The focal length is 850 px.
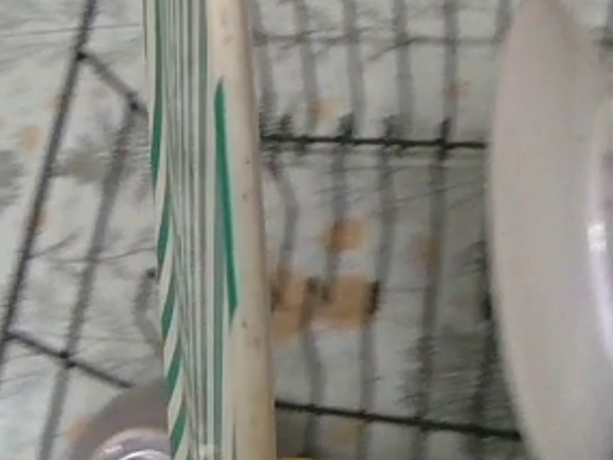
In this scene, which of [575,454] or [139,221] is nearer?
[575,454]

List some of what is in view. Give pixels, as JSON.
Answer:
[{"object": "striped plate", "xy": [193, 98]}]

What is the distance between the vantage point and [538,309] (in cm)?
28.2

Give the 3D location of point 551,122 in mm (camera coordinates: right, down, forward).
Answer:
(83, -37, 292)

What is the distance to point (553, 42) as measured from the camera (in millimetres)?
306

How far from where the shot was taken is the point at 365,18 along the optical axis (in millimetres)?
523

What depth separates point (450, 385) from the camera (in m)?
0.432

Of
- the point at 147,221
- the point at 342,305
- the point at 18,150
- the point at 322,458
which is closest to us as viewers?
the point at 322,458

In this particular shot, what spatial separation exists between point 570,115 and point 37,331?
317mm

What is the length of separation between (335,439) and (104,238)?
6.95 inches

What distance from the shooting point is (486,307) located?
1.458ft

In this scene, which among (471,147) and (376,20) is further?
(376,20)

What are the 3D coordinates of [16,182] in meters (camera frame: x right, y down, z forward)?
(-0.181, -0.030, 0.513)

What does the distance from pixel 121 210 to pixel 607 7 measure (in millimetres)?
311

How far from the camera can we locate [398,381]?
1.433 ft

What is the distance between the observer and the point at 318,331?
0.452m

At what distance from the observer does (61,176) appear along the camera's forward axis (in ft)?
1.672

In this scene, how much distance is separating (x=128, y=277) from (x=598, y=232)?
0.275 metres
